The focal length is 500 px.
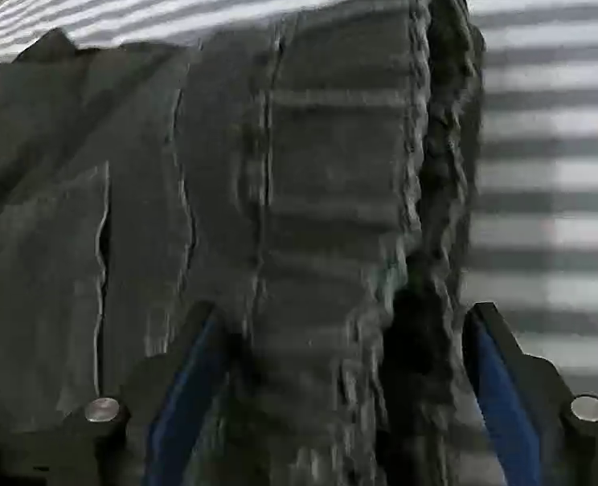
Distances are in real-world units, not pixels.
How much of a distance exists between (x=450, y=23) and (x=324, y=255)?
0.234 feet

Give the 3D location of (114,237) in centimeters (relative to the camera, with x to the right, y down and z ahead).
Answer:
(-7.1, -0.1, 18.1)

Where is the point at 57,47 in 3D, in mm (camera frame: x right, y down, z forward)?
(-149, -112, 257)

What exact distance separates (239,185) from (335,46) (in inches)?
1.84

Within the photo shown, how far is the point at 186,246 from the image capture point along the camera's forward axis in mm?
154

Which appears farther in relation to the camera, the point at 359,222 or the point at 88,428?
the point at 359,222

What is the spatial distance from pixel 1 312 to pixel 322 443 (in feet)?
0.65

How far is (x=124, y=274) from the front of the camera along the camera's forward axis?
0.17 meters

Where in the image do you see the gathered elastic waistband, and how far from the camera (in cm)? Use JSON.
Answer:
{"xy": [429, 154], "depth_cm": 12.0}

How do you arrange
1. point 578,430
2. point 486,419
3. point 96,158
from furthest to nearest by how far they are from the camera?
point 96,158 > point 486,419 > point 578,430

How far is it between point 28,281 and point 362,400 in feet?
0.59

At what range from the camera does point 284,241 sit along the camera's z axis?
0.410ft

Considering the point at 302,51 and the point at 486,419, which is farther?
the point at 302,51

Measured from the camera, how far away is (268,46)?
0.14 m

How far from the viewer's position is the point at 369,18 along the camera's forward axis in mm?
122

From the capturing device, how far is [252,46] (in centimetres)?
14.7

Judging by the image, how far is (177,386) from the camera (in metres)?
0.09

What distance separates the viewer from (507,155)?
0.438 feet
